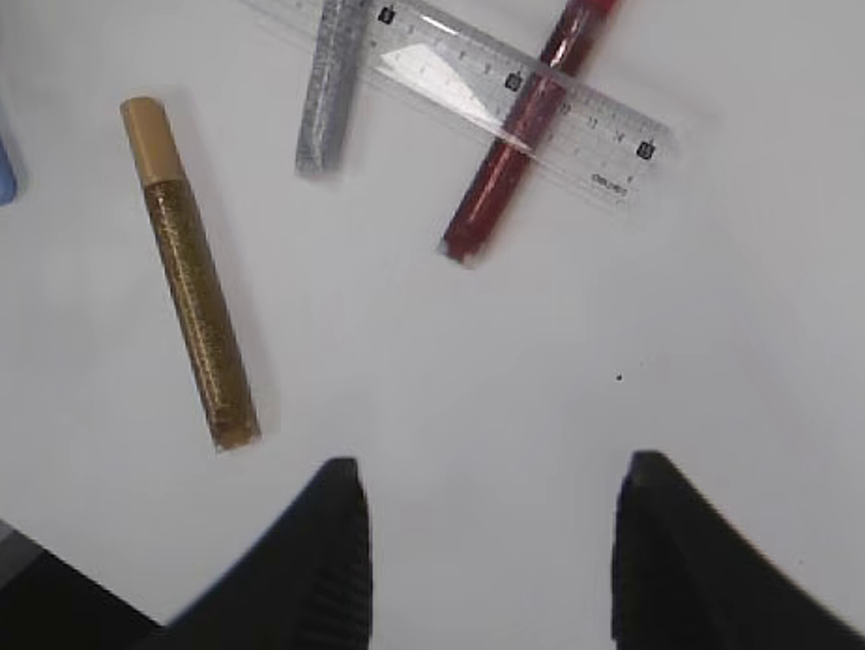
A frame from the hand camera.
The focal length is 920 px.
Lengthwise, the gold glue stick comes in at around 12.9 cm.
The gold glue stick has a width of 1.6 cm.
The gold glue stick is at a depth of 32.4 cm.
